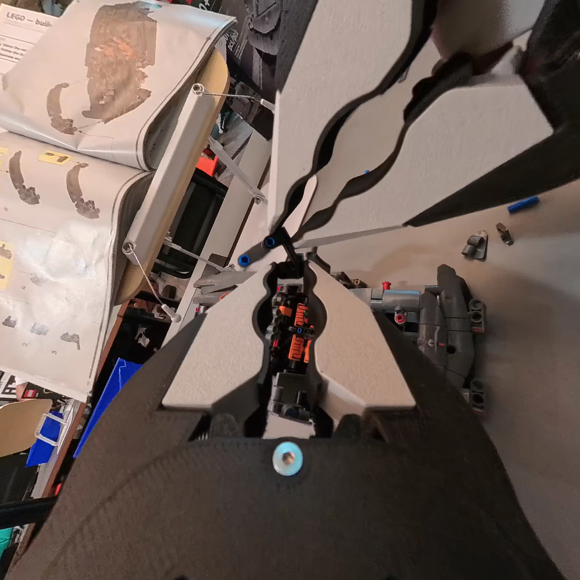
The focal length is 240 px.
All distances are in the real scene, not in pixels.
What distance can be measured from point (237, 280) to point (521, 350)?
0.798 feet

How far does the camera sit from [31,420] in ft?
4.786

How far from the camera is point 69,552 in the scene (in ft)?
0.126

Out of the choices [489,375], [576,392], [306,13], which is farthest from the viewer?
[489,375]

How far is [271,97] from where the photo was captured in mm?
462

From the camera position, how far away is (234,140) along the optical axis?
3.136 m

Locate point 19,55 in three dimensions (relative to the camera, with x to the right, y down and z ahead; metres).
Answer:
(-0.340, -0.294, 0.305)

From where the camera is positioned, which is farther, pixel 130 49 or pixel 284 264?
pixel 130 49

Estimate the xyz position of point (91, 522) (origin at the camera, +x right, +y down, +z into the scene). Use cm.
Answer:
(-3.4, 4.0, 4.1)

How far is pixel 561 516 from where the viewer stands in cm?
12.1

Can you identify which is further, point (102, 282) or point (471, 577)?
point (102, 282)

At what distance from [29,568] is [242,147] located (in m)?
3.356

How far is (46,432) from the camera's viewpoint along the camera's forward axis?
154.2 centimetres

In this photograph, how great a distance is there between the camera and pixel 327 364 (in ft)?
0.242

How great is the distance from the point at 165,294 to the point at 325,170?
298.6 cm

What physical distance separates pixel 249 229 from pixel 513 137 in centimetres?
42.3

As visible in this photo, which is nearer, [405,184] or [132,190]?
[405,184]

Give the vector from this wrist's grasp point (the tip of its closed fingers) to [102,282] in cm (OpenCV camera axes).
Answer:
(-19.9, 0.8, 10.7)

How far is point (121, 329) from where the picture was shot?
1.828m

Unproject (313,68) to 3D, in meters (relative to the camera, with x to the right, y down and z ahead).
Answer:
(0.007, -0.064, 0.070)

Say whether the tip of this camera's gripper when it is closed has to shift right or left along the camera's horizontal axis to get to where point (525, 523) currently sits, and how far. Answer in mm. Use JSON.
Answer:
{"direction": "right", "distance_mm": 43}

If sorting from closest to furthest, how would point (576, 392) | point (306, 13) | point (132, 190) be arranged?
point (306, 13), point (576, 392), point (132, 190)

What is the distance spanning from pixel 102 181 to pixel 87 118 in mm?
87

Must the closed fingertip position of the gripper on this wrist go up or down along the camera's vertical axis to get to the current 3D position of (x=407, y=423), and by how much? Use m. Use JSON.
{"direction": "down", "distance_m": 0.048}

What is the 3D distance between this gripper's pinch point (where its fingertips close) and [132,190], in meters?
0.211

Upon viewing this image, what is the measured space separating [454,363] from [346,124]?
0.350 m

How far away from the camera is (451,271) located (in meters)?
0.166
